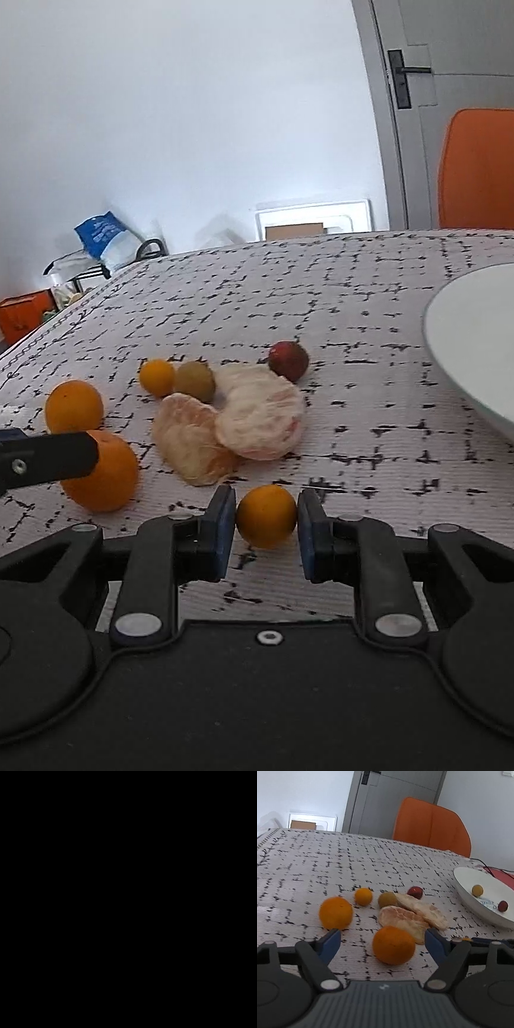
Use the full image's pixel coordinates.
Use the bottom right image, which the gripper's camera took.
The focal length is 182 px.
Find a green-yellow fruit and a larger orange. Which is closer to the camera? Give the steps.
Green-yellow fruit: pixel (387, 899), depth ~ 24.5 cm
Larger orange: pixel (393, 945), depth ~ 16.3 cm
Depths: 16.3 < 24.5
Closer: larger orange
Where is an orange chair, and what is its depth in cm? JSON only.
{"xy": [430, 825], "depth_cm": 86.0}
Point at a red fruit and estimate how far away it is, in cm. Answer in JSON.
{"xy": [414, 892], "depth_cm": 27.9}
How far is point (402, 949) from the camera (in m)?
0.164
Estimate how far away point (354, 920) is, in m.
0.221
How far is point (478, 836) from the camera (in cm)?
118.3
